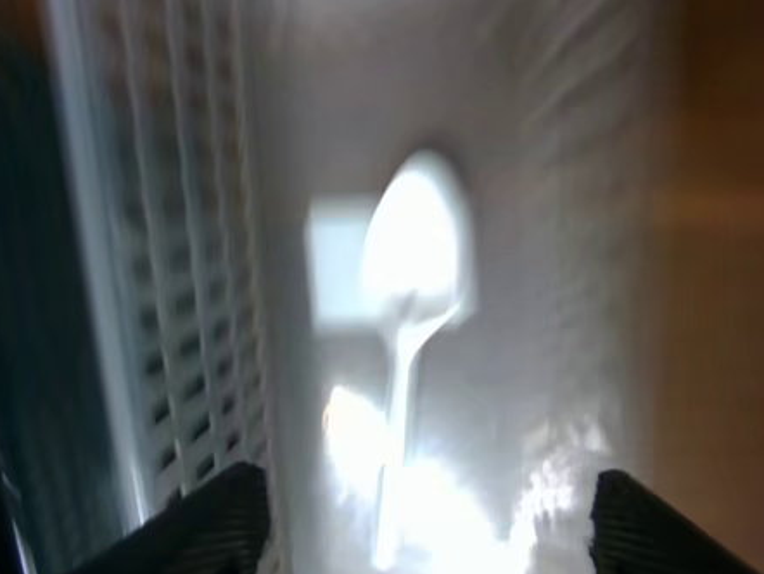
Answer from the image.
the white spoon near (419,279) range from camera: 21 centimeters.
